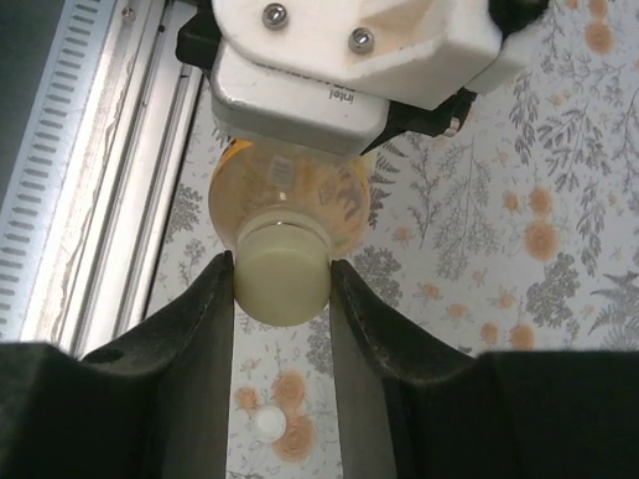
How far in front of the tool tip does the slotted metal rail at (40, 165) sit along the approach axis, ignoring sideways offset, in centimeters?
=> 20.7 cm
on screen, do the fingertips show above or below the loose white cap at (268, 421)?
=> Above
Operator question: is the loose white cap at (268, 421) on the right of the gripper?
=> No
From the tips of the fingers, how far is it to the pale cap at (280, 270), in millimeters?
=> 4 mm
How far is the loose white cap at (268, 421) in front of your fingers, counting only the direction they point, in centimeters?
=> 4.9 cm
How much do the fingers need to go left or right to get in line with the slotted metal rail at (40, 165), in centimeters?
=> 21.0 cm left
